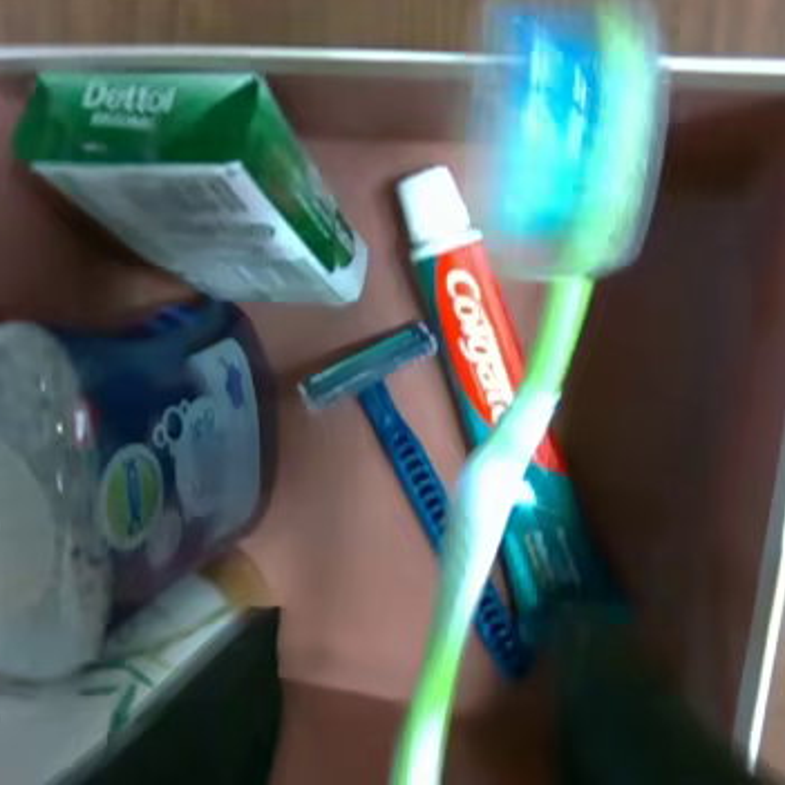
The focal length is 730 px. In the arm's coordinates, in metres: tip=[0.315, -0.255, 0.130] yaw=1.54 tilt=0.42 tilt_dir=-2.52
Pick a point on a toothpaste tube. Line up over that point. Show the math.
Toothpaste tube: at (551, 560)
Spot straight below the gripper: (509, 438)
Offset right in the image ≈ 0.015 m
Offset up in the image ≈ -0.034 m
Image right, in the arm's axes = (cos(yaw), sin(yaw)) = (cos(1.54), sin(1.54)) = (0.031, 1.000)
Image up, in the arm's axes = (-sin(yaw), cos(yaw)) = (-1.000, 0.031)
Move = offset right · image right + offset up · image up = 0.015 · (0.031, 1.000) + (-0.034) · (-1.000, 0.031) = (0.034, 0.014) m
Goal = tip + move = (0.315, -0.255) + (0.034, 0.014) = (0.349, -0.241) m
Length of the move = √(0.034² + 0.014²) = 0.037 m
Lined up before the move (within 0.02 m)? 0.037 ≥ 0.02, so no
